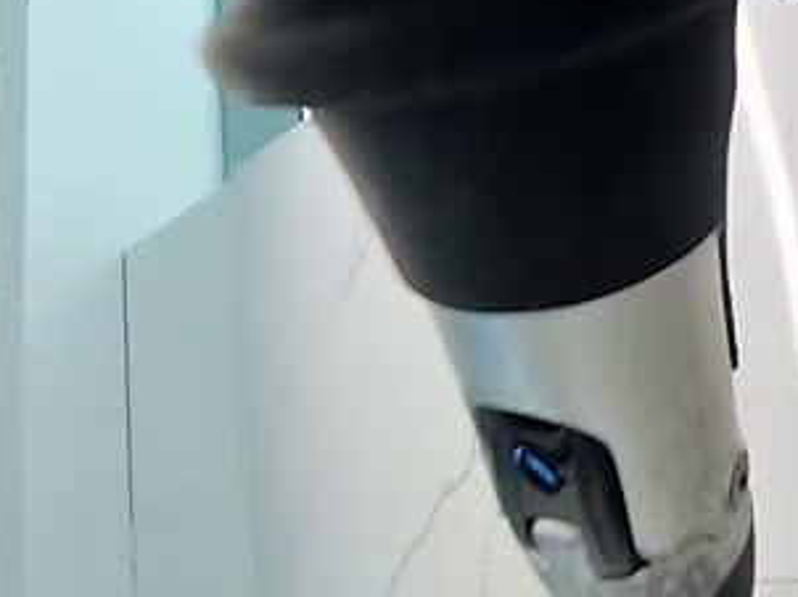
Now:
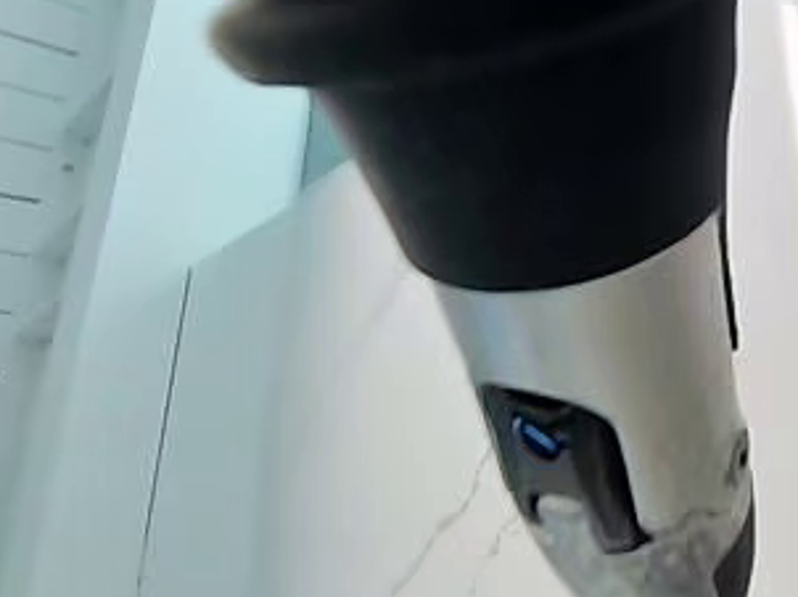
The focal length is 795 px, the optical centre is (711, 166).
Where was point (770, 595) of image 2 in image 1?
[772, 532]
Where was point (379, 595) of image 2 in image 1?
[390, 560]
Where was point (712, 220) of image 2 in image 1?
on the gripper
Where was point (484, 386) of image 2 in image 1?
on the gripper
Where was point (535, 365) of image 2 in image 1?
on the gripper
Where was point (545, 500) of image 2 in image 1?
on the gripper
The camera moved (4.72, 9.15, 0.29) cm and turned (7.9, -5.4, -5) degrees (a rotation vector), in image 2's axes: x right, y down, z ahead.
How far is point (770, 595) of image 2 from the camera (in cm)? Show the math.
In image 1: (772, 532)
Lens distortion: small
With the camera's turn undone = (772, 532) rotated by (-7.9, 5.4, 5) degrees = (816, 687)
Shift in y = 687 - 595 = 92 px
Pixels from centre = 687 - 166 = 521 px
Depth = (focal length × move down - pixels from centre × move ahead) / shift = (795 × 9.15 - 521 × 0.29) / 92 = (7274.25 - 151.09) / 92 = 7123.16 / 92 = 77.4 cm
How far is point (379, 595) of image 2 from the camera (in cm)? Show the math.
In image 1: (390, 560)
Lens distortion: small
With the camera's turn undone = (390, 560) rotated by (-7.9, 5.4, 5) degrees = (414, 661)
Shift in y = 661 - 595 = 66 px
Pixels from centre = 661 - 166 = 495 px
Depth = (focal length × move down - pixels from centre × move ahead) / shift = (795 × 9.15 - 495 × 0.29) / 66 = (7274.25 - 143.55) / 66 = 7130.7 / 66 = 108.0 cm
